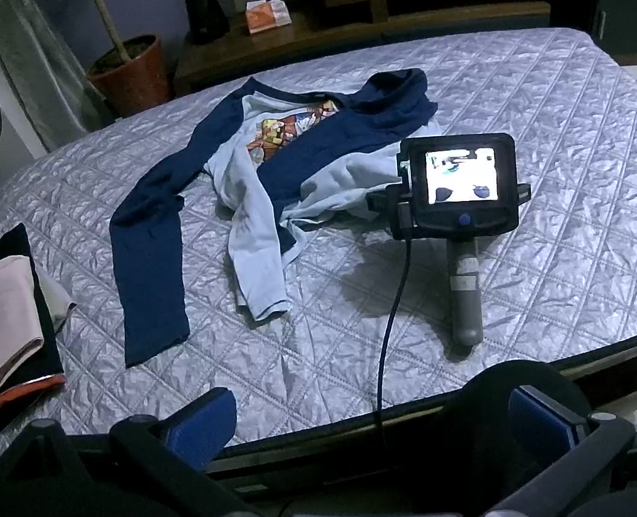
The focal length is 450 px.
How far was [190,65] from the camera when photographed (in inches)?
44.76

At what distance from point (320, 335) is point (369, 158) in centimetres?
19.7

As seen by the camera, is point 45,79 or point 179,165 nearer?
point 179,165

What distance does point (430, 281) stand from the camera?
1.383ft

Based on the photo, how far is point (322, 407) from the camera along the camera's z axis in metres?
0.364

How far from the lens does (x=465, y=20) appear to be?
3.410 feet

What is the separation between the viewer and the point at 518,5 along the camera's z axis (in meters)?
1.021

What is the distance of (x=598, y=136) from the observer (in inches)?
19.62

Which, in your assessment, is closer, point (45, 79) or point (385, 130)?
point (385, 130)

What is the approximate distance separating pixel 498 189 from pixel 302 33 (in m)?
0.952

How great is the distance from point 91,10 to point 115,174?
1006mm

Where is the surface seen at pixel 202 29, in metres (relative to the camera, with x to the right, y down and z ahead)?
(-0.355, -0.672, 1.175)

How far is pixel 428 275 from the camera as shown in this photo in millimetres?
426

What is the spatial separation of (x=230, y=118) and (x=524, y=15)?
3.030 ft

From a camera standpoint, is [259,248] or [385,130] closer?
[259,248]

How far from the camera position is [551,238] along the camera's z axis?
42.0 centimetres

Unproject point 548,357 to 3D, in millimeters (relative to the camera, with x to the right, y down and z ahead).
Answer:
(199, 86, 349)

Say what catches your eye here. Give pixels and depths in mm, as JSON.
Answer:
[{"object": "shirt", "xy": [280, 161], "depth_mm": 531}, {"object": "desk", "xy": [619, 216], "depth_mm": 417}]
